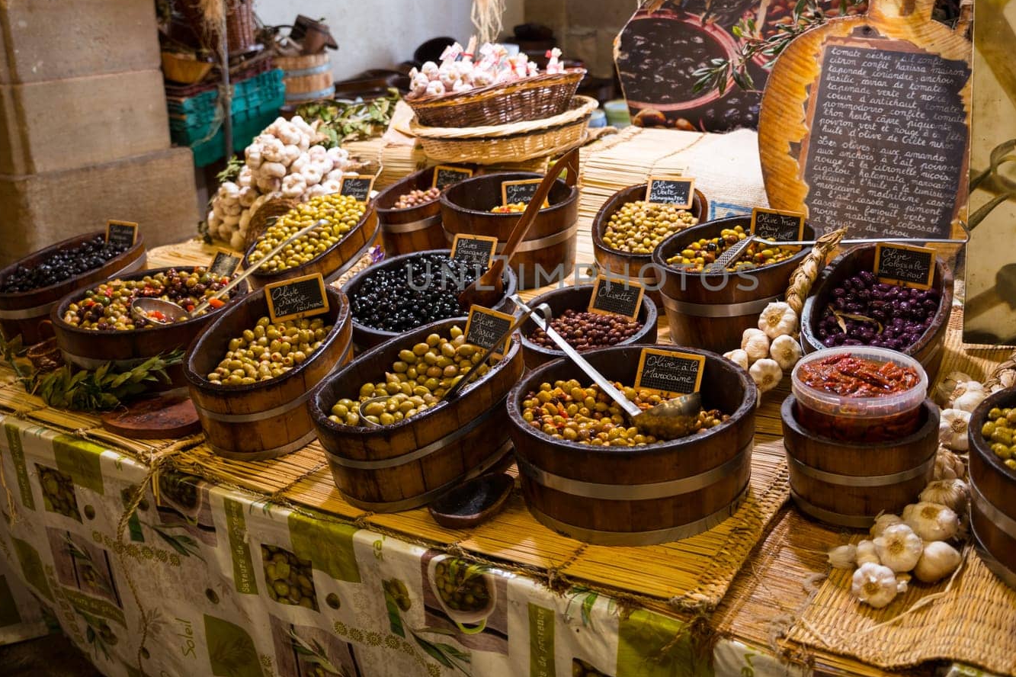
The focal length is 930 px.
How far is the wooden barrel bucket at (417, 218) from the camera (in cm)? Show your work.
Opposite edges: (418, 170), (433, 250)
Real size ≈ 31.3 cm
Apparent size = √((433 - 418)² + (250 - 170)²) = 81 px
Depth = focal length × real size / apparent size = 930 × 31.3 / 81 = 359.4 cm
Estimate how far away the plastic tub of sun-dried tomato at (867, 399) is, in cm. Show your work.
Opposite edges: (791, 392), (927, 392)
Real size ≈ 27.6 cm
Apparent size = 927 - 791 = 136 px
Depth = focal length × real size / apparent size = 930 × 27.6 / 136 = 188.7 cm
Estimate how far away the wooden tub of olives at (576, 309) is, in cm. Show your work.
Opposite edges: (519, 333), (656, 305)
Real size ≈ 38.8 cm
Apparent size = √((656 - 519)² + (333 - 305)²) = 140 px
Depth = focal length × real size / apparent size = 930 × 38.8 / 140 = 257.7 cm
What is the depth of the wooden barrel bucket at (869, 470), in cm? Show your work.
Opposite edges: (783, 446), (938, 446)
Real size ≈ 31.0 cm
Apparent size = 938 - 783 = 155 px
Depth = focal length × real size / apparent size = 930 × 31.0 / 155 = 186.0 cm
